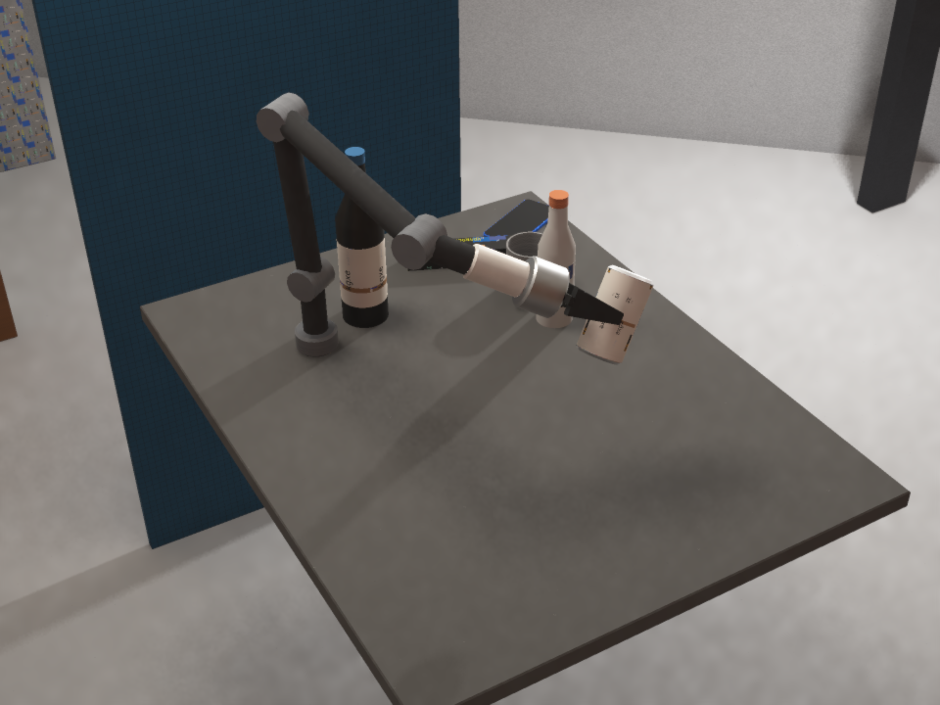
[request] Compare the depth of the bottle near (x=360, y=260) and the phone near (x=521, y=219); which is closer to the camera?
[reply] the bottle
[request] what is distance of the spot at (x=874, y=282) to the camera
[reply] 12.1 feet
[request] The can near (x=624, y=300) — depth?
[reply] 5.6 feet
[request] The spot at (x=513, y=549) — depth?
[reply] 5.5 feet
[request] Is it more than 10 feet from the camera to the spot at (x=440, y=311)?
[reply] no
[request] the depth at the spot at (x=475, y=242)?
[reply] 7.3 feet
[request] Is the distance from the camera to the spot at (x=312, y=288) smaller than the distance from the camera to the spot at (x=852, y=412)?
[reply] yes
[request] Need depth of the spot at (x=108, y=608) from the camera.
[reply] 8.8 feet
